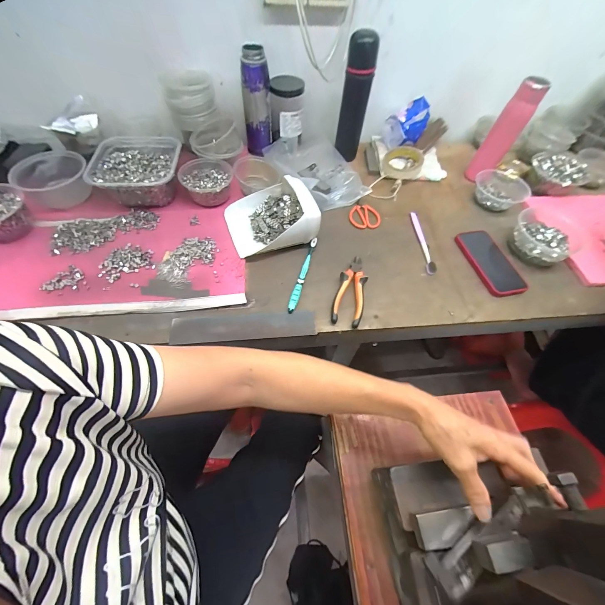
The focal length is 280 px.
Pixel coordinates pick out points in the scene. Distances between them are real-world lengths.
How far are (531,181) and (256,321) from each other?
30.35 inches

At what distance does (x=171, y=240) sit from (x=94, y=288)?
6.30 inches

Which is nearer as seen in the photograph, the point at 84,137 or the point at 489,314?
the point at 489,314

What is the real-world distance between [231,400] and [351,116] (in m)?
0.708

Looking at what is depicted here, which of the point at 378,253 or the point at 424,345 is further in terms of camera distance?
the point at 424,345

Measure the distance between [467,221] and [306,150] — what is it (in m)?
0.461

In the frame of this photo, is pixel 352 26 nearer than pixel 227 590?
No

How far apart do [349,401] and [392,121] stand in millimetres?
715

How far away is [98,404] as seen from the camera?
21.5 centimetres

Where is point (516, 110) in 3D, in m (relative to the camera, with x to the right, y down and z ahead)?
(0.461, -0.415, 0.598)

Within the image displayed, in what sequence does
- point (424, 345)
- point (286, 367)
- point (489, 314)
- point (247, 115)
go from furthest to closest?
point (424, 345) → point (247, 115) → point (489, 314) → point (286, 367)

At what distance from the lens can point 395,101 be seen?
84.6 cm

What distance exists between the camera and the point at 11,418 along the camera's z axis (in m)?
0.171

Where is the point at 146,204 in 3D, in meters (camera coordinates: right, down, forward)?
(-0.338, -0.212, 0.601)

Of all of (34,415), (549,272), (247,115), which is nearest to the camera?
(34,415)

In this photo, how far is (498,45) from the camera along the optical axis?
2.436 ft

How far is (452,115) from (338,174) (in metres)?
0.498

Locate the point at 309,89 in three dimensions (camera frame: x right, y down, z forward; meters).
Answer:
(0.018, -0.514, 0.668)

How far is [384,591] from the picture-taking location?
34.7 centimetres

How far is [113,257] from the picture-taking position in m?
0.531

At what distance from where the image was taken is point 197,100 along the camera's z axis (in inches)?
25.23

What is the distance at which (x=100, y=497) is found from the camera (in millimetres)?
211

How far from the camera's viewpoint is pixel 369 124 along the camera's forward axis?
896mm
